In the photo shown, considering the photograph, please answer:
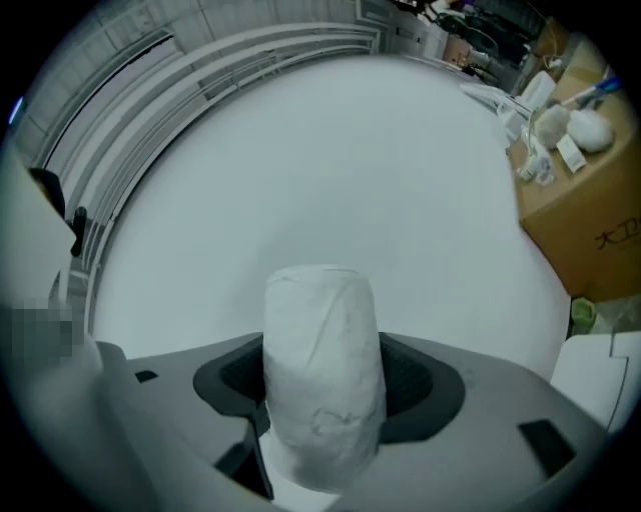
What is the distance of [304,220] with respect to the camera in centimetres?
35.6

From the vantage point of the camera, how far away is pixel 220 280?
0.320 metres

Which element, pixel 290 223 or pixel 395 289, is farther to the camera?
pixel 290 223

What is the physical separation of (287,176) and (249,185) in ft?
0.389

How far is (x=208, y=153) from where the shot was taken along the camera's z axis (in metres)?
0.497

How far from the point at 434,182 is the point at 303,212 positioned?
41.2cm

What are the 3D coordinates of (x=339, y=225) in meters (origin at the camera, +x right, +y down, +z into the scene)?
(0.040, -0.071, 0.348)

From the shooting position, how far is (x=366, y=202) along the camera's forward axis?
0.364m

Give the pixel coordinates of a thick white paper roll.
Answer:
[324, 320]

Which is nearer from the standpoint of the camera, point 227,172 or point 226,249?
point 226,249

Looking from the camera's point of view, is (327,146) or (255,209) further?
(327,146)

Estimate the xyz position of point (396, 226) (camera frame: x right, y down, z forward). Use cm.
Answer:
(18.0, -7.1, 34.1)

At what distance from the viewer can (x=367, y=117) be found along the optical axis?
50.0cm

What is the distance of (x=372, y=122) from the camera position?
1.592ft

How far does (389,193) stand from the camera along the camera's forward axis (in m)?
0.371

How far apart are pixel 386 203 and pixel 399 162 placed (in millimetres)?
188

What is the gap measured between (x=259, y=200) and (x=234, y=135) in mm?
471

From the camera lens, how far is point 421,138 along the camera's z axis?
0.452 metres
